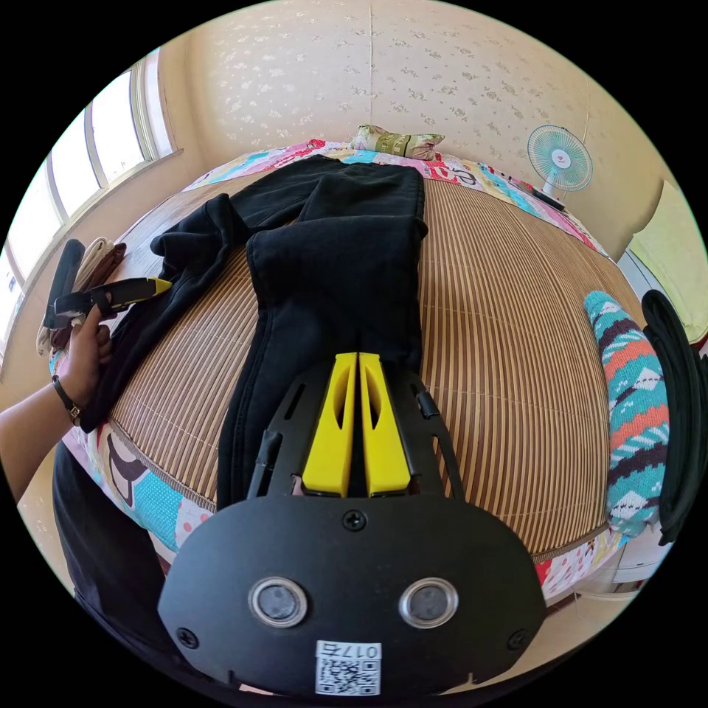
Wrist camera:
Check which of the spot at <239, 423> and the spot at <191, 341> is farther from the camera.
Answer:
I think the spot at <191, 341>.
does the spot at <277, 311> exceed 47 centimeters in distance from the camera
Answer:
No
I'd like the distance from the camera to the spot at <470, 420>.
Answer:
Close to 17.7 centimeters.
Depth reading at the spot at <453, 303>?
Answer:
Depth: 24.7 centimeters.
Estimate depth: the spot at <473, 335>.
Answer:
It's 22.4 centimeters away.
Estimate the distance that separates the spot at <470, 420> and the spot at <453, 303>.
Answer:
I'd say 15.2 centimeters.
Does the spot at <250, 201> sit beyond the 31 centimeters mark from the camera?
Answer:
Yes
